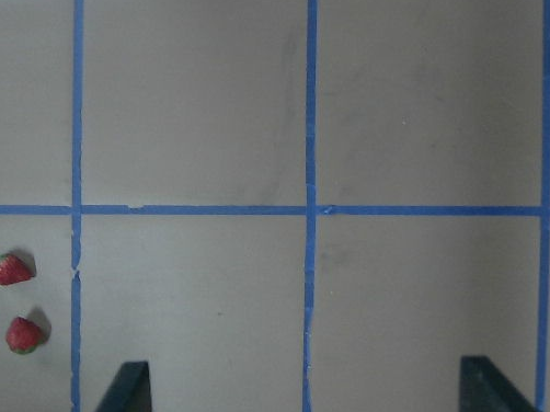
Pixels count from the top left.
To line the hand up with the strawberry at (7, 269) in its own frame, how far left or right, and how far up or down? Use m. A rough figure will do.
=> 0.27 m left / 0.06 m down
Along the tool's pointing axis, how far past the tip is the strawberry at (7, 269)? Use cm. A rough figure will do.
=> 34 cm
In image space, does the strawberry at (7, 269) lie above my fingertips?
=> yes
